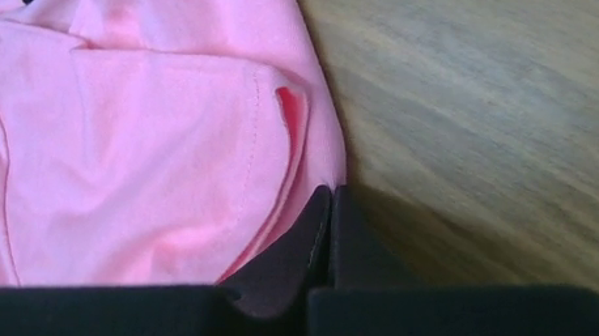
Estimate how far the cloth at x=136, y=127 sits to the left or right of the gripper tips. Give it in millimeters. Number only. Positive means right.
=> -76
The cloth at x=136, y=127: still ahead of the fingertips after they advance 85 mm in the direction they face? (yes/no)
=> No.
